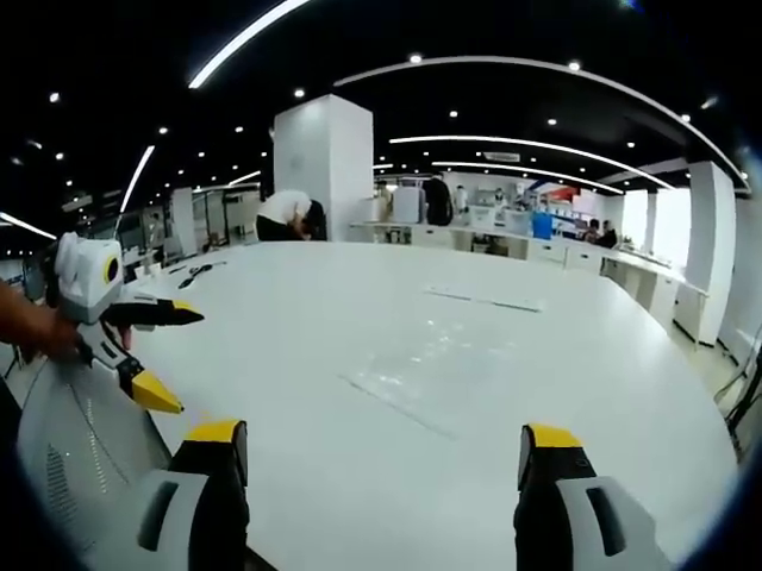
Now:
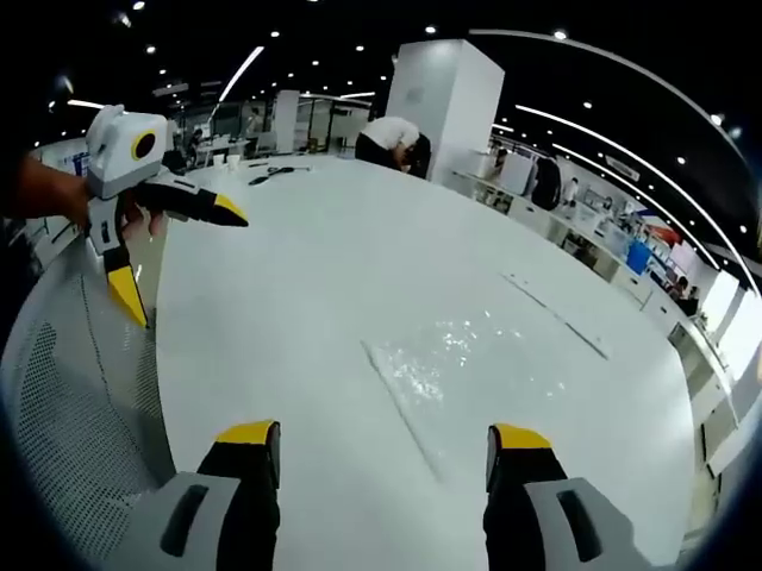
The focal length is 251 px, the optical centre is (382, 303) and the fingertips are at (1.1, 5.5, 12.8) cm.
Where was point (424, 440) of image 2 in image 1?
[426, 419]
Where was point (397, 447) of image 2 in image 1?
[409, 432]
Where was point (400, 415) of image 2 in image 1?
[398, 411]
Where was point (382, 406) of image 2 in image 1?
[381, 411]
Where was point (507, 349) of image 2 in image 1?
[456, 339]
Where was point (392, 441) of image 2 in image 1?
[403, 429]
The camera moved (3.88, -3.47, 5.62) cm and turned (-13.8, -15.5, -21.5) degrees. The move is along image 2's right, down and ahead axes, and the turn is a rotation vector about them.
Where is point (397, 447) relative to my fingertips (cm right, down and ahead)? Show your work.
In image 1: (409, 432)
Lens distortion: large, but it mostly cancels out here
Without the rotation = (409, 432) rotated by (13.8, 15.5, 21.5) degrees = (437, 380)
Shift in y = 380 - 447 = -67 px
Pixels from centre = 380 - 303 = 77 px
Depth = (focal length * move down - pixels from centre * move ahead) / shift = (251 * (-3.47) - 77 * 5.62) / (-67) = (-870.97 - 432.74) / (-67) = -1303.71 / (-67) = 19.5 cm
Right of the camera ~ 1.3 cm
Down from the camera ~ 12.7 cm
From the fingertips = (right, down, depth) - fingertips = (1.3, 12.7, 19.5) - (1.1, 5.5, 12.8) = (0.2, 7.2, 6.7) cm
Between the fingers? no
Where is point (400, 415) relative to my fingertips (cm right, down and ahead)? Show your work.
In image 1: (398, 411)
Lens distortion: small
Without the rotation = (398, 411) rotated by (13.8, 15.5, 21.5) degrees = (435, 359)
Shift in y = 359 - 415 = -56 px
Pixels from centre = 359 - 303 = 56 px
Depth = (focal length * move down - pixels from centre * move ahead) / shift = (251 * (-3.47) - 56 * 5.62) / (-56) = (-870.97 - 314.72) / (-56) = -1185.69 / (-56) = 21.2 cm
Right of the camera ~ 1.6 cm
Down from the camera ~ 10.2 cm
From the fingertips = (right, down, depth) - fingertips = (1.6, 10.2, 21.2) - (1.1, 5.5, 12.8) = (0.5, 4.7, 8.4) cm
Between the fingers? no
